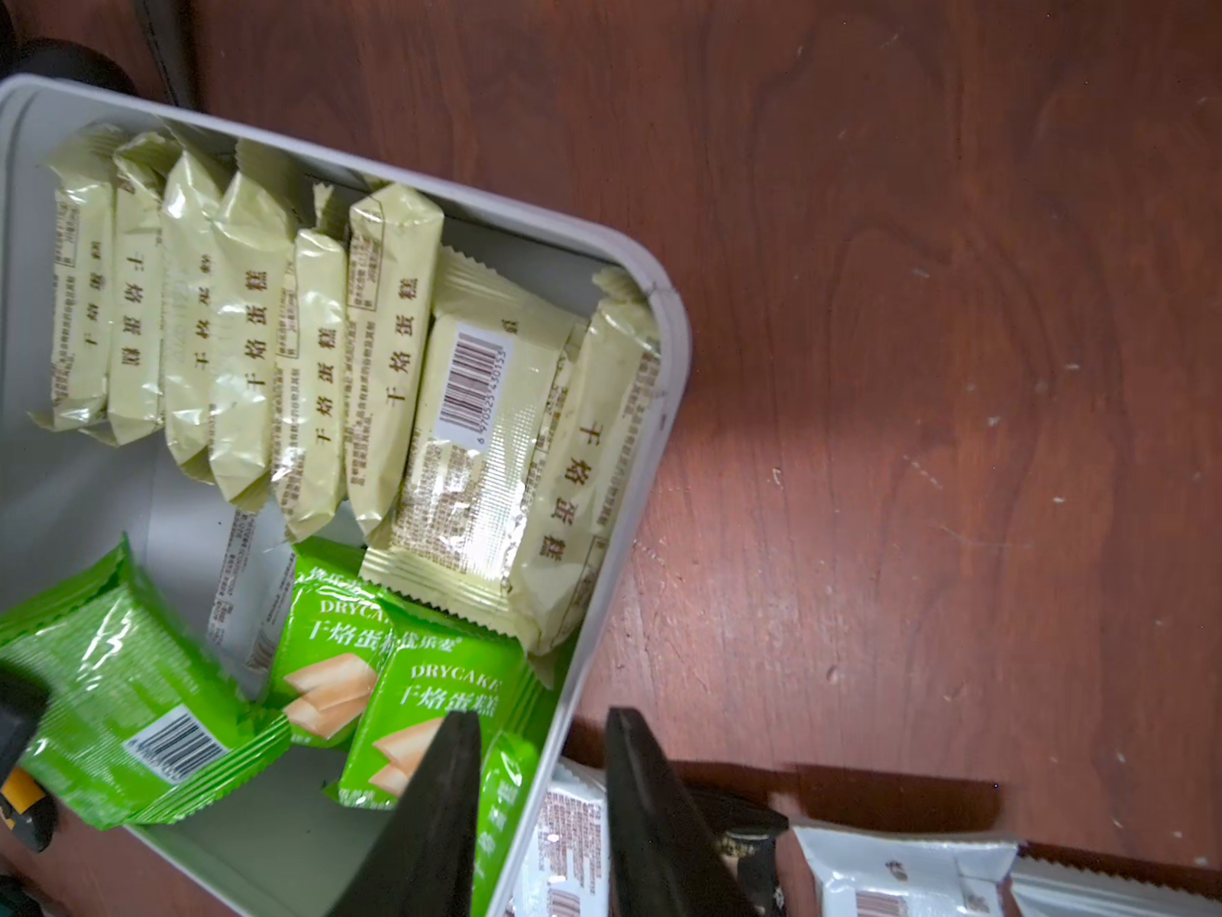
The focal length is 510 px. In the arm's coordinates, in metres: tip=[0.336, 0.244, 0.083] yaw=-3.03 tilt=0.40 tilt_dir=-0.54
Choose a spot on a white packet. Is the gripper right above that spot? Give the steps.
White packet: at (878, 873)
Going straight down, the gripper lands at: (628, 574)
Offset right in the picture ≈ 0.076 m
Offset up in the picture ≈ -0.069 m
Picture right, in the arm's axes = (cos(yaw), sin(yaw)) = (cos(-3.03), sin(-3.03)) = (-0.994, -0.111)
Picture up, in the arm's axes = (-sin(yaw), cos(yaw)) = (0.111, -0.994)
Move = offset right × picture right + offset up × picture up = 0.076 × (-0.994, -0.111) + (-0.069) × (0.111, -0.994) = (-0.083, 0.060) m
New position = tip + move = (0.336, 0.244) + (-0.083, 0.060) = (0.253, 0.304) m
Distance to move = √((-0.083)² + 0.060²) = 0.102 m
Lined up (within 0.02 m)? 0.102 ≥ 0.02, so no
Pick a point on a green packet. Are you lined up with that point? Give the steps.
Green packet: at (150, 737)
Going straight down, the gripper lands at: (628, 574)
Offset right in the picture ≈ -0.116 m
Offset up in the picture ≈ -0.032 m
Picture right, in the arm's axes = (cos(yaw), sin(yaw)) = (cos(-3.03), sin(-3.03)) = (-0.994, -0.111)
Picture up, in the arm's axes = (-sin(yaw), cos(yaw)) = (0.111, -0.994)
Move = offset right × picture right + offset up × picture up = -0.116 × (-0.994, -0.111) + (-0.032) × (0.111, -0.994) = (0.112, 0.045) m
New position = tip + move = (0.336, 0.244) + (0.112, 0.045) = (0.448, 0.289) m
Distance to move = √(0.112² + 0.045²) = 0.121 m
Lined up (within 0.02 m)? 0.121 ≥ 0.02, so no
